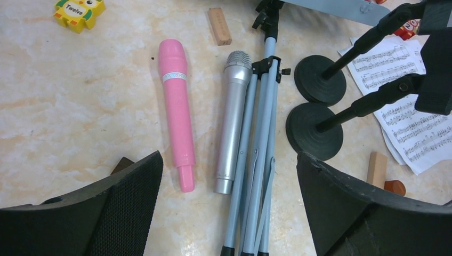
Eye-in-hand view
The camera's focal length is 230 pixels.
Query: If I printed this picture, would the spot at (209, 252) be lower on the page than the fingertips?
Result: Yes
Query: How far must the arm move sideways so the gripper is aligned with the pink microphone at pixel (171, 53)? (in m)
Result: Left by 0.089 meters
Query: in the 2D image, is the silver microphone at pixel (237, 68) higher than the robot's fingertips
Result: Yes
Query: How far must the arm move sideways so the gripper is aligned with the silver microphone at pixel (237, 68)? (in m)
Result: Right by 0.013 meters
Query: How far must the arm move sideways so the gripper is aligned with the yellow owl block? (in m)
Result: Left by 0.243 meters
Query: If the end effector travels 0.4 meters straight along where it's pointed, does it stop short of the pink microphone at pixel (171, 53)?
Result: No
